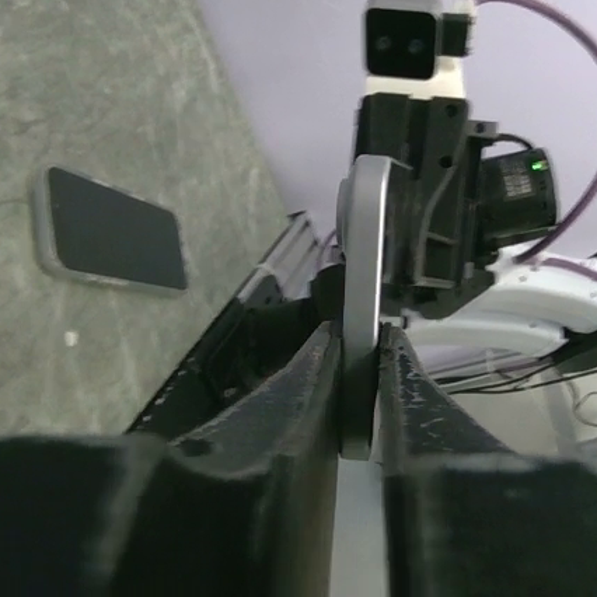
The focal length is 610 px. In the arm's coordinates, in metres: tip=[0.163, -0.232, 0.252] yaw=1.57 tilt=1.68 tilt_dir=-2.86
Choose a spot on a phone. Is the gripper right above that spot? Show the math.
Phone: pixel (108, 236)
Going straight down, the gripper lands: left of the picture
Error right in the picture ≈ 0.040 m
Error up in the picture ≈ 0.248 m
Picture right, in the arm's axes = (cos(yaw), sin(yaw)) = (cos(1.57), sin(1.57)) = (0.001, 1.000)
Picture up, in the arm's axes = (-sin(yaw), cos(yaw)) = (-1.000, 0.001)
Move = error right × picture right + error up × picture up = 0.040 × (0.001, 1.000) + 0.248 × (-1.000, 0.001) = (-0.248, 0.040) m
Goal = tip + move = (0.163, -0.232) + (-0.248, 0.040) = (-0.085, -0.192) m
Length of the move = √((-0.248)² + 0.040²) = 0.251 m
Lined up (within 0.02 m)? 0.251 ≥ 0.02, so no
